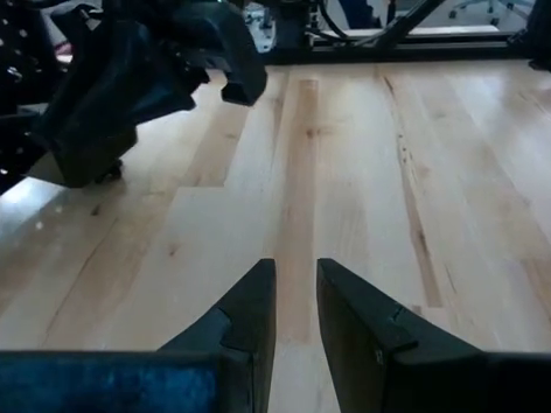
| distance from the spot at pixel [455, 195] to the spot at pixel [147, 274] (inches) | 10.6 |
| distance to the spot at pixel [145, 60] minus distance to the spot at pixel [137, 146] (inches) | -8.9 |
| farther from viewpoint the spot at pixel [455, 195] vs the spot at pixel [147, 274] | spot at pixel [455, 195] |
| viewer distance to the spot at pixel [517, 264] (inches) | 10.8 |
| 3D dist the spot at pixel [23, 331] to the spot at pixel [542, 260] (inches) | 14.5 |
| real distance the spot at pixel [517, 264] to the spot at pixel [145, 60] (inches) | 11.2 |
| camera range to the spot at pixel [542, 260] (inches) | 10.8 |
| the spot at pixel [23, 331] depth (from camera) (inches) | 9.8 |
